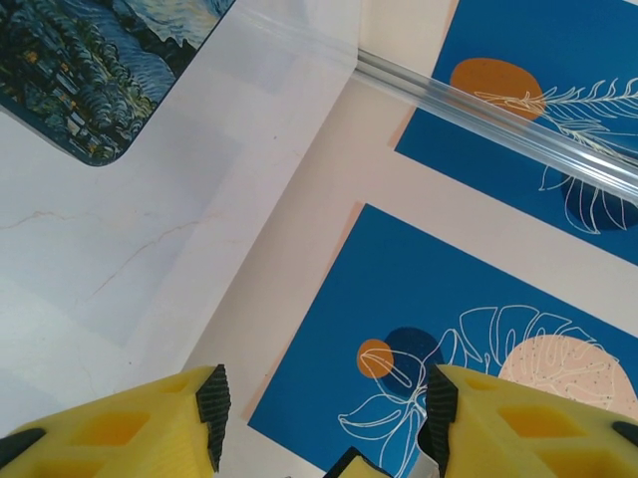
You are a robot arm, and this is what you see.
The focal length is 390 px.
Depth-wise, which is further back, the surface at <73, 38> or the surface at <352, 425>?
The surface at <352, 425>
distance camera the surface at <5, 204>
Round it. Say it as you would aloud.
Twenty centimetres
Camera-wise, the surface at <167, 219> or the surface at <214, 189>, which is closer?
The surface at <167, 219>
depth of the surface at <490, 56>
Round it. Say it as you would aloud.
Fifty-nine centimetres
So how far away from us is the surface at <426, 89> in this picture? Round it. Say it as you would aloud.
Seventy-one centimetres
